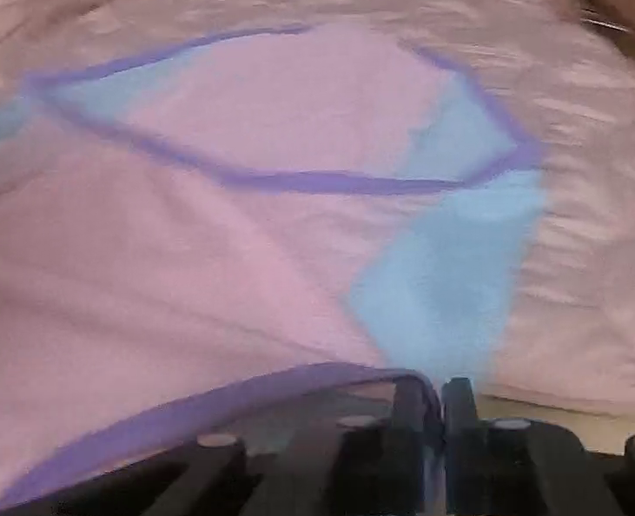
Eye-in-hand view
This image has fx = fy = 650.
closest between the point at (246, 61) and the point at (370, 182) = point at (370, 182)
closest between the point at (111, 227) and the point at (630, 18) = point at (111, 227)
closest between the point at (31, 408) and the point at (315, 37) = point at (31, 408)
the point at (424, 281) depth (centimeters) = 24.3
